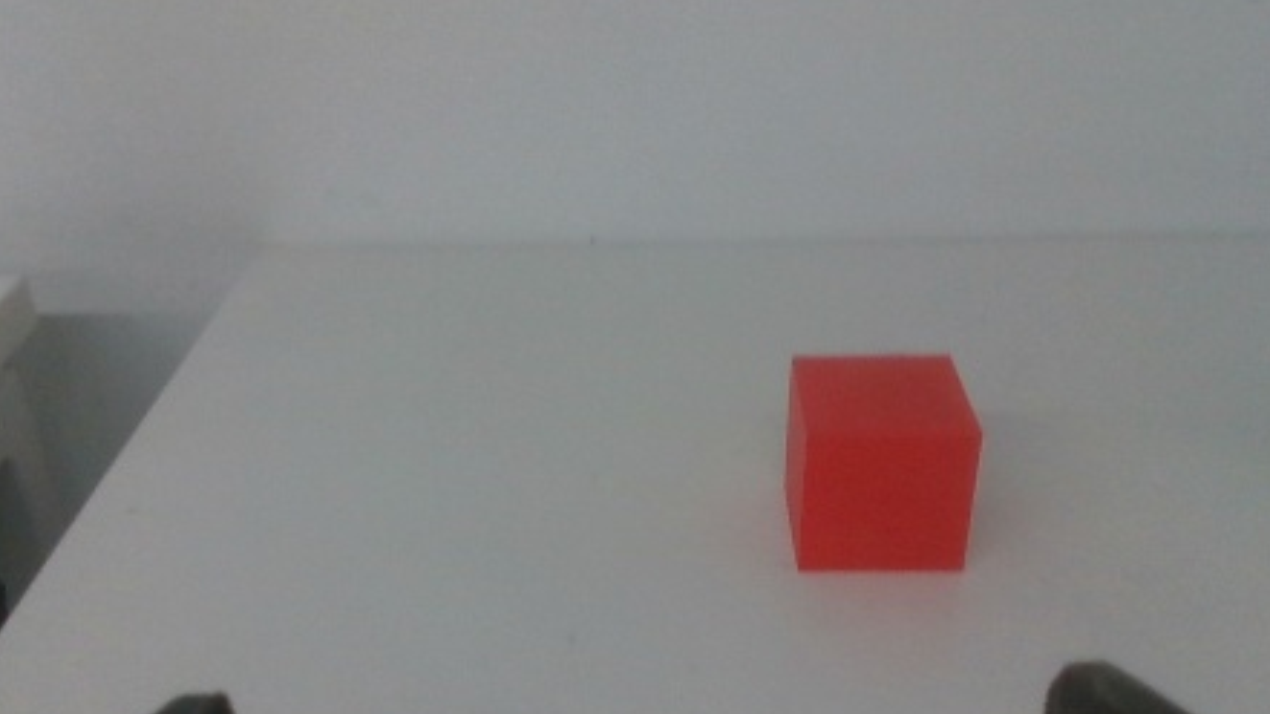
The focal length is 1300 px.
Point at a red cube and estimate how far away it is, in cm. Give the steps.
Location: (885, 439)
Opposite edges: (884, 358), (884, 568)
Span in pixels = 568 - 358 = 210 px
True span ≈ 6.6 cm
Depth = focal length × true span / span in pixels = 1300 × 6.6 / 210 = 40.9 cm
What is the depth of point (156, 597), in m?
0.412
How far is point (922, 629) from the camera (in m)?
0.382
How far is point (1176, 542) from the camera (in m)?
0.415
